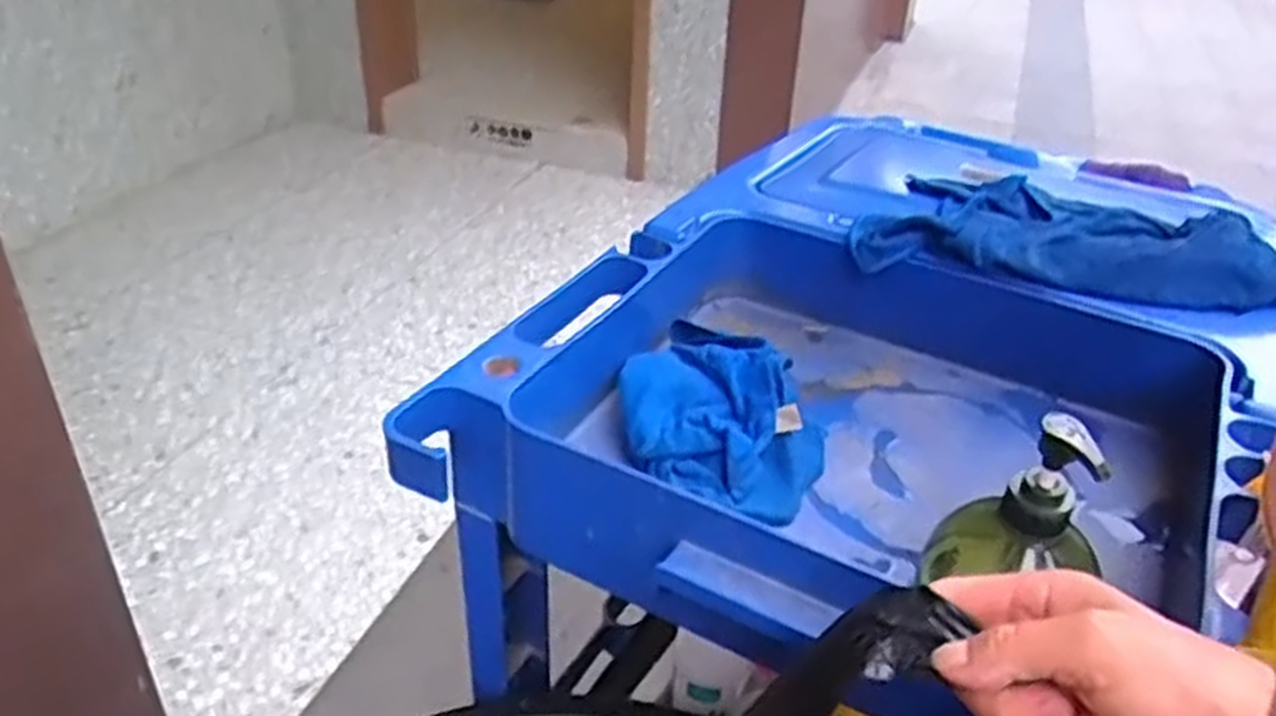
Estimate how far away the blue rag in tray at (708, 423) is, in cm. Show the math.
Endpoints: (619, 372), (825, 457)
Physical size: about 14.9 cm
Size in the image = sqrt((825 - 619)^2 + (457 - 372)^2) = 223 px
Focal length: about 980 px
Depth = focal length * physical size / size in the image = 980 * 14.9 / 223 = 65.5 cm
